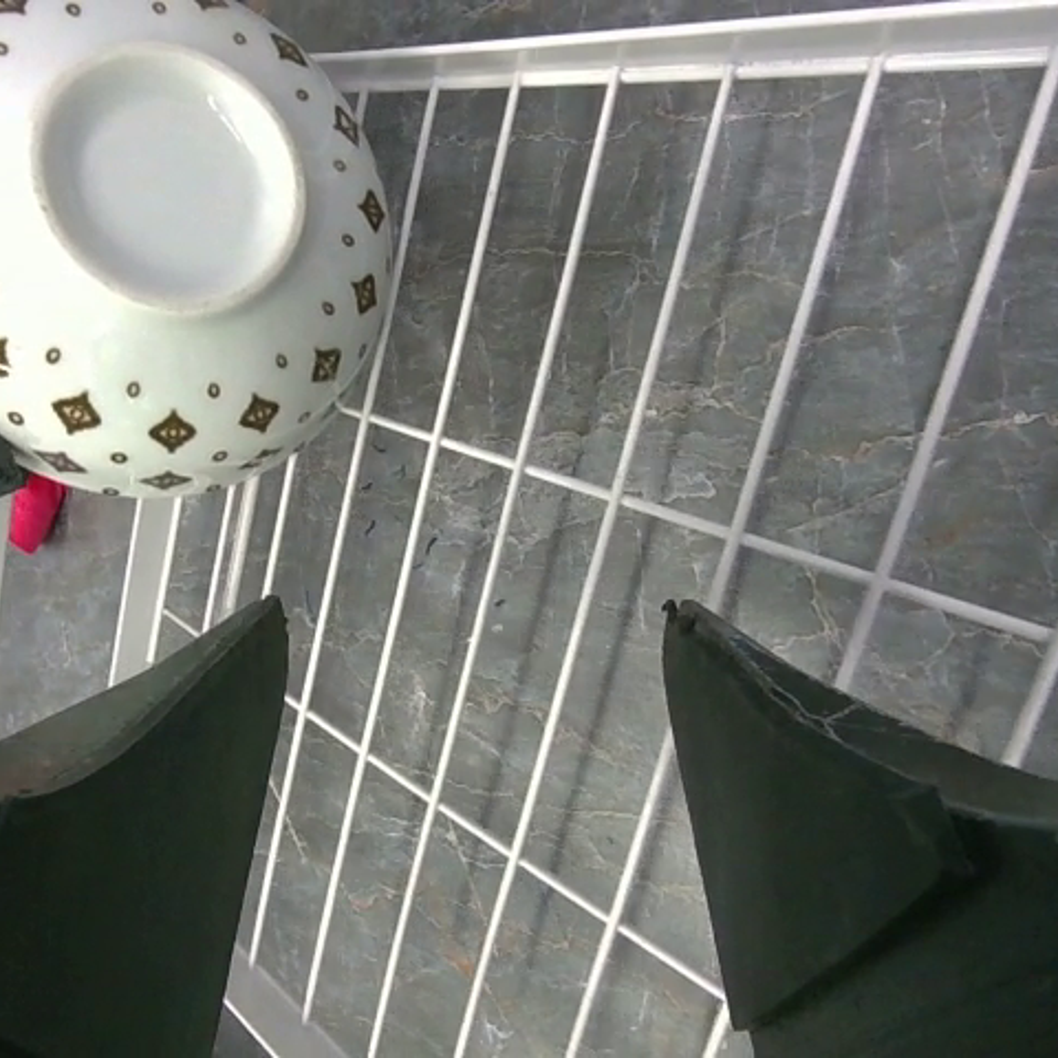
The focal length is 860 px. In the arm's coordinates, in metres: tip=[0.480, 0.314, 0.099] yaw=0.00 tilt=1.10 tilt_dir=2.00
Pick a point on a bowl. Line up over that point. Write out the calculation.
Bowl: pixel (126, 263)
Spot straight below the gripper: (686, 613)
Error right in the picture ≈ -0.052 m
Error up in the picture ≈ 0.067 m
Picture right, in the arm's axes = (cos(yaw), sin(yaw)) = (cos(0.00), sin(0.00)) = (1.000, 0.000)
Picture up, in the arm's axes = (-sin(yaw), cos(yaw)) = (0.000, 1.000)
Move = error right × picture right + error up × picture up = -0.052 × (1.000, 0.000) + 0.067 × (0.000, 1.000) = (-0.052, 0.067) m
Goal = tip + move = (0.480, 0.314) + (-0.052, 0.067) = (0.428, 0.381) m
Length of the move = √((-0.052)² + 0.067²) = 0.085 m
Lined up before the move (within 0.02 m)? 0.085 ≥ 0.02, so no
